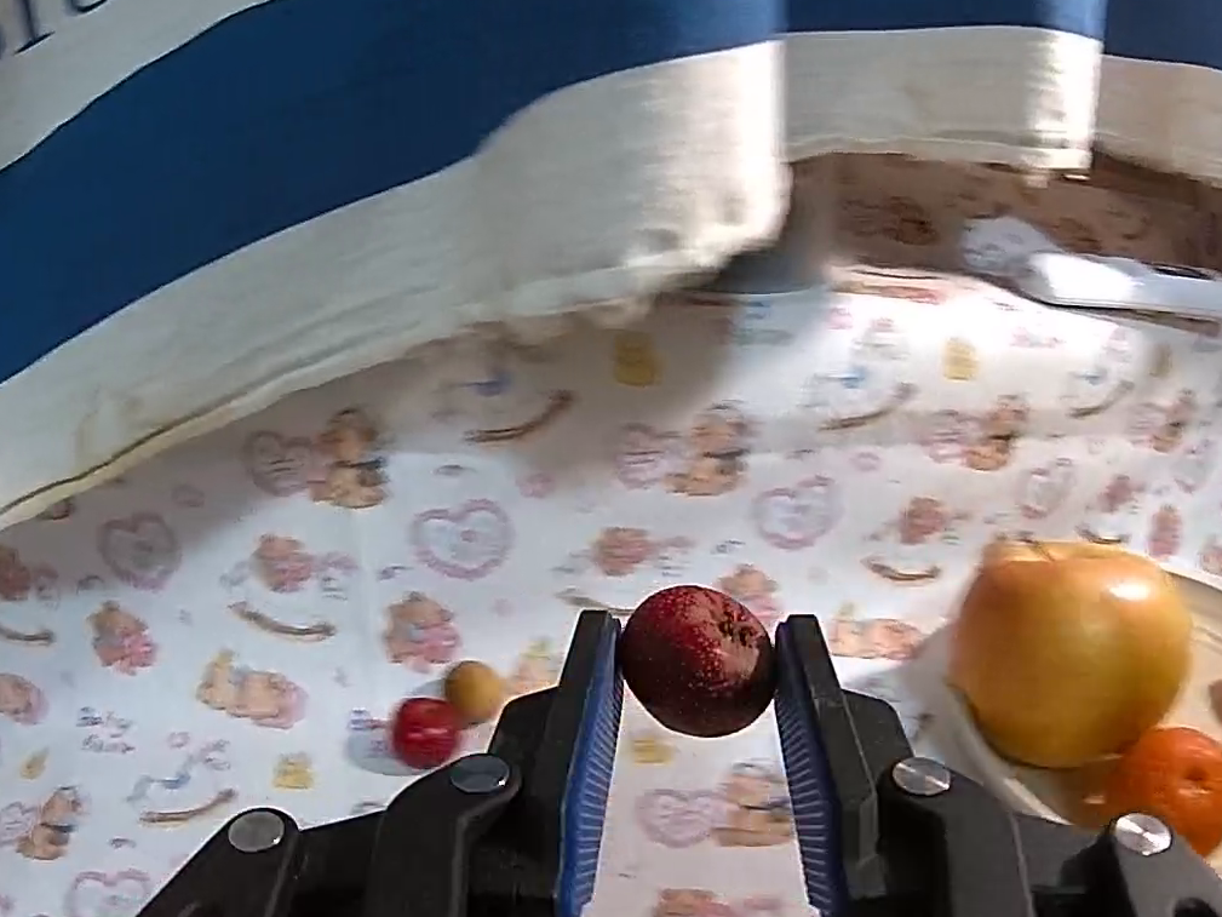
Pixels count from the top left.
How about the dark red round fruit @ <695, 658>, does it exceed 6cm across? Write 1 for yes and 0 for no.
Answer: 0
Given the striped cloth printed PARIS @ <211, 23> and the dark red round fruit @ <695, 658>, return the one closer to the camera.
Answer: The dark red round fruit
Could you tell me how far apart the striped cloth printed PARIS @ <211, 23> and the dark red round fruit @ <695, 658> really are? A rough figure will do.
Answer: ~20cm
